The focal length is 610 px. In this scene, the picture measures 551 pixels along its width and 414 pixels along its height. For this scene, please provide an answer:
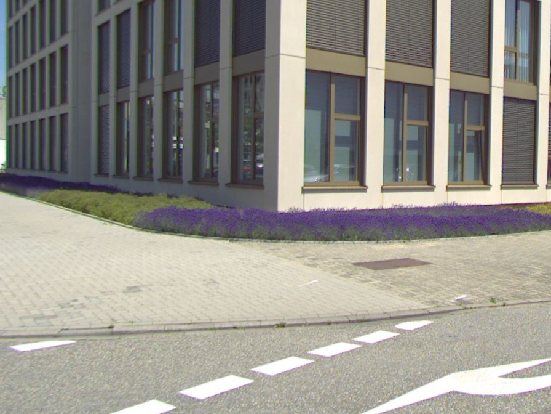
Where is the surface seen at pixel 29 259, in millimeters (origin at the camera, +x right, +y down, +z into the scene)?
(-3749, 765, 10303)

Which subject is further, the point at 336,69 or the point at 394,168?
the point at 394,168

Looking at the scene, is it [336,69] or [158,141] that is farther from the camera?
[158,141]

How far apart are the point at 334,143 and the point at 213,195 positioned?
4183 millimetres

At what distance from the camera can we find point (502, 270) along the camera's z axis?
9.48m

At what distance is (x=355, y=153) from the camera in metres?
17.3

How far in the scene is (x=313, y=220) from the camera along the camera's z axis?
509 inches

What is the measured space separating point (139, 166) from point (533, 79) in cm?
1544

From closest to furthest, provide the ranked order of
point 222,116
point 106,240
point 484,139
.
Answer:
point 106,240 < point 222,116 < point 484,139

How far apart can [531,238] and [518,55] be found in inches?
380

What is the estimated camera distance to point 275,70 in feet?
51.2

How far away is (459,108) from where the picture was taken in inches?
766

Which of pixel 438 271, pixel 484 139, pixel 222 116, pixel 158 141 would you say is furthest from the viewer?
pixel 158 141

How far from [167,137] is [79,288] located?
48.5 feet

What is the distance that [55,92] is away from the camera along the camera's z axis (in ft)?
117

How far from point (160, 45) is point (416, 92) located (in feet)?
31.0

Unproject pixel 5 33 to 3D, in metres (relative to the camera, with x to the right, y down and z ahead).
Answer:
(-19.82, -12.49, 49.10)

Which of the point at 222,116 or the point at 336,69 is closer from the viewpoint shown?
the point at 336,69

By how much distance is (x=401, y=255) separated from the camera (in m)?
10.6

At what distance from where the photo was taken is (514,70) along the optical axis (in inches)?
813

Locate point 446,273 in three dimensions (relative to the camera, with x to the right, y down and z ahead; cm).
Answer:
(262, 98, 910)

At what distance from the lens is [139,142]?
984 inches

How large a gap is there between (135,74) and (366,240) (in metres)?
15.5
